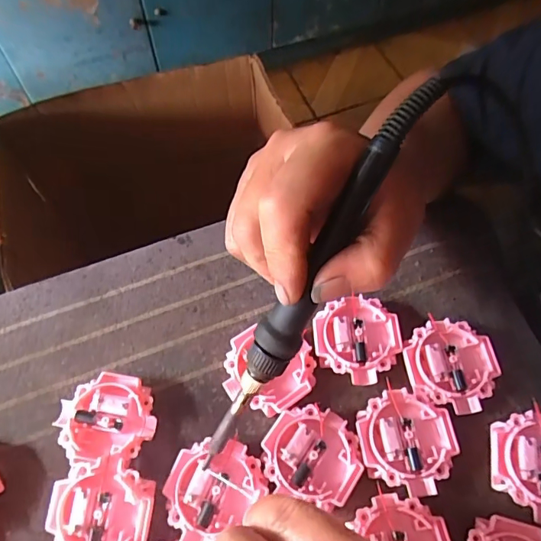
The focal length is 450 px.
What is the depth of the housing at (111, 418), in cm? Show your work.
Opposite edges: (52, 423), (157, 423)
Real size across the line of sight ~ 6.1 cm
Size in the image = 157 - 52 = 105 px
Distance = focal length * real size / size in the image = 450 * 6.1 / 105 = 26.1 cm
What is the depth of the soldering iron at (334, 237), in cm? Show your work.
Opposite edges: (433, 76), (203, 470)
Real size across the line of sight ~ 20.4 cm
Size in the image = sqrt((433 - 203)**2 + (470 - 76)**2) = 456 px
Distance = focal length * real size / size in the image = 450 * 20.4 / 456 = 20.1 cm
